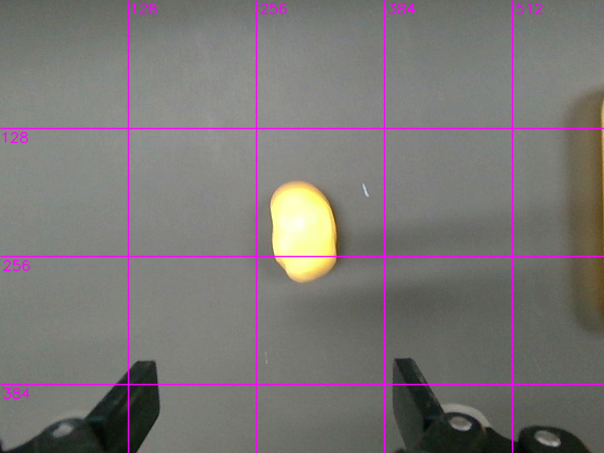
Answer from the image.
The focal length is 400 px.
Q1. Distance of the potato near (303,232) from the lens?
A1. ~39.4 centimeters

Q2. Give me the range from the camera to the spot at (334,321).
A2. ~45.4 centimeters

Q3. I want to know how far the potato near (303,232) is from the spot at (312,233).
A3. ~0.9 centimeters

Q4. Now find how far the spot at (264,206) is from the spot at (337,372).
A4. ~20.9 centimeters

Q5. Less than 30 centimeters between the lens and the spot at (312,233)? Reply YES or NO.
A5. NO

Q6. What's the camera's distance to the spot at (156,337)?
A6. ~46.6 centimeters

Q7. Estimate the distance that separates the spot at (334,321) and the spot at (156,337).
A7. ~20.8 centimeters

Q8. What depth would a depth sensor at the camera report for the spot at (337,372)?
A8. ~46.4 centimeters

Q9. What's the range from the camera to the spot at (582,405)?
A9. ~45.8 centimeters

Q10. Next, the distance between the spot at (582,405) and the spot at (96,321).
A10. ~57.2 centimeters

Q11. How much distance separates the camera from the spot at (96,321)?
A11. ~46.5 centimeters

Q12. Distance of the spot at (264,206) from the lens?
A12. ~43.7 centimeters

